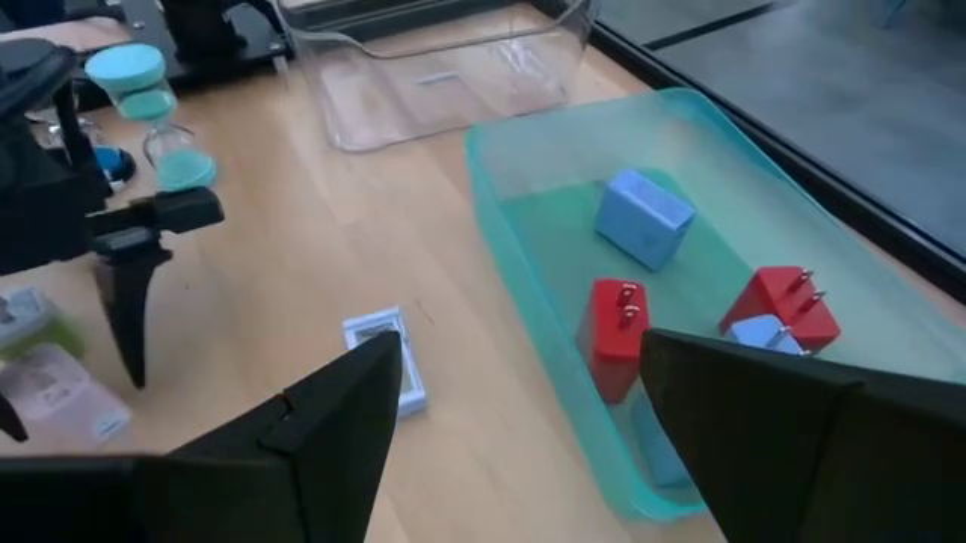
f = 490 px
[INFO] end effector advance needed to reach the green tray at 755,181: 23.4 cm
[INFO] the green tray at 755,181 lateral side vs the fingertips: Right
